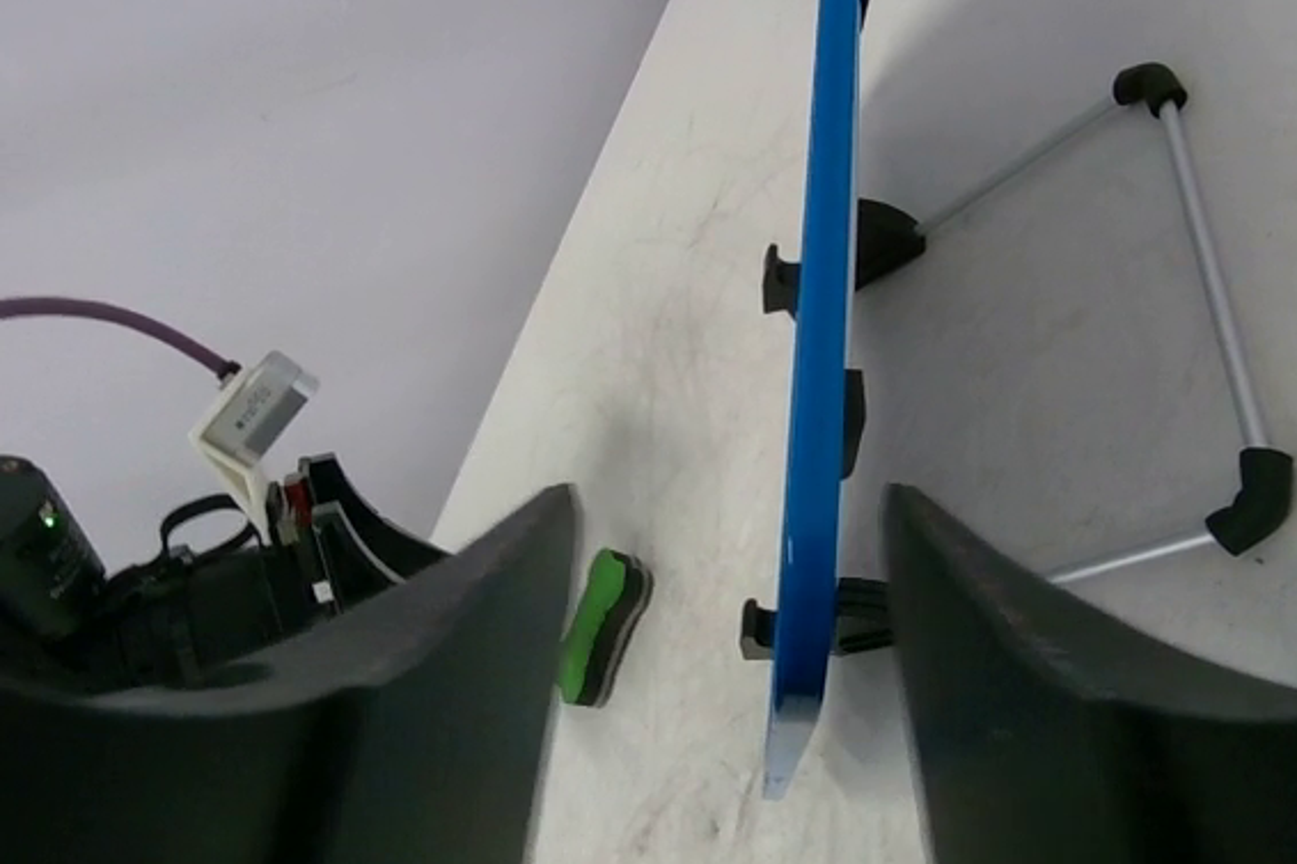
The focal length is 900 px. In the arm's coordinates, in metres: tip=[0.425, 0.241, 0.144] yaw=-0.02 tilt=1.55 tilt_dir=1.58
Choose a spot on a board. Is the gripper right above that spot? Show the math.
Board: pixel (828, 262)
Spot straight below the gripper: (1169, 678)
Error right in the image: about 0.050 m, after correcting for the viewing angle (in raw pixels, the point is left of the landing spot)
Error up in the image: about 0.004 m
Image right, in the arm's axes = (cos(yaw), sin(yaw)) = (cos(-0.02), sin(-0.02)) = (1.000, -0.020)
Image up, in the arm's axes = (-sin(yaw), cos(yaw)) = (0.020, 1.000)
Move = error right * image right + error up * image up = 0.050 * (1.000, -0.020) + 0.004 * (0.020, 1.000) = (0.050, 0.003) m
New position = tip + move = (0.425, 0.241) + (0.050, 0.003) = (0.475, 0.244) m
Length of the move = sqrt(0.050^2 + 0.003^2) = 0.050 m
Lined up (within 0.02 m)? 0.050 >= 0.02, so no
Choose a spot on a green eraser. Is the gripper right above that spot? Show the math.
Green eraser: pixel (619, 583)
Spot straight below the gripper: (1169, 678)
Error right in the image: about -0.237 m
Error up in the image: about 0.112 m
Image right, in the arm's axes = (cos(yaw), sin(yaw)) = (cos(-0.02), sin(-0.02)) = (1.000, -0.020)
Image up, in the arm's axes = (-sin(yaw), cos(yaw)) = (0.020, 1.000)
Move = error right * image right + error up * image up = -0.237 * (1.000, -0.020) + 0.112 * (0.020, 1.000) = (-0.235, 0.117) m
New position = tip + move = (0.425, 0.241) + (-0.235, 0.117) = (0.190, 0.358) m
Length of the move = sqrt((-0.235)^2 + 0.117^2) = 0.263 m
Lined up (within 0.02 m)? 0.263 >= 0.02, so no
